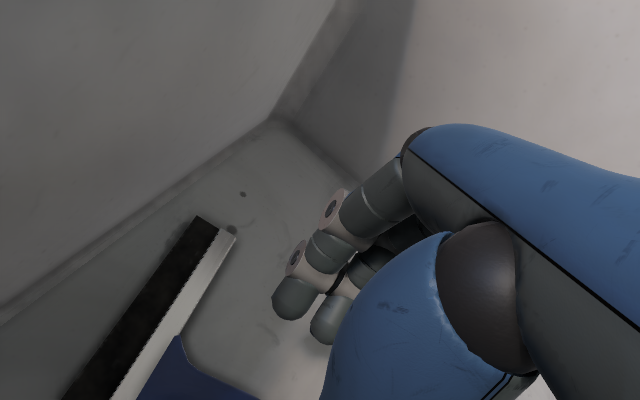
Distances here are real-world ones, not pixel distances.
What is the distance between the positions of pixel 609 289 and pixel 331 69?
0.43m

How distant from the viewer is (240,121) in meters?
0.44

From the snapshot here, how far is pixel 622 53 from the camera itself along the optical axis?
384mm

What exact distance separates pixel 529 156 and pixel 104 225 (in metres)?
0.29

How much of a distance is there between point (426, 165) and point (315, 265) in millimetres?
118

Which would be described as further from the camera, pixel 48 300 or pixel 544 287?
pixel 48 300

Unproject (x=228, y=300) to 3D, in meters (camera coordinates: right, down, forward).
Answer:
(-0.071, 0.078, 0.363)

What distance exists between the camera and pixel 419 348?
0.11 meters

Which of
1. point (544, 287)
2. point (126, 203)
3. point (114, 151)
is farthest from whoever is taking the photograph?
point (126, 203)

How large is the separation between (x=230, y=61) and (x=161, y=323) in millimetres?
182

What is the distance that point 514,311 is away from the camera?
0.340 ft

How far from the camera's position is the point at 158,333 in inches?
12.07

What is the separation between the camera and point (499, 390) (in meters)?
0.11

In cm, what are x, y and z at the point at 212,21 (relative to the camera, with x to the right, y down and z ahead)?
(-5.9, -9.8, 25.5)

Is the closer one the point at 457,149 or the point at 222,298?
the point at 457,149

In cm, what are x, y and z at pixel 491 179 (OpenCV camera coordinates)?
(4.7, -0.6, 12.7)

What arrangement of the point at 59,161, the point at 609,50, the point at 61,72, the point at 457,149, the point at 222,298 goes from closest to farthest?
the point at 457,149 → the point at 61,72 → the point at 59,161 → the point at 222,298 → the point at 609,50

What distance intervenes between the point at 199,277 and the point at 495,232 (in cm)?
27.1

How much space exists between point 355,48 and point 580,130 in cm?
22.4

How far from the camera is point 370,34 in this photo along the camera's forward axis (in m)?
0.46

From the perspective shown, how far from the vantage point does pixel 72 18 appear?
16.5 cm

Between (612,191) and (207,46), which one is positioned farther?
(207,46)

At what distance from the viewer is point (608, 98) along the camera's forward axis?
1.320ft
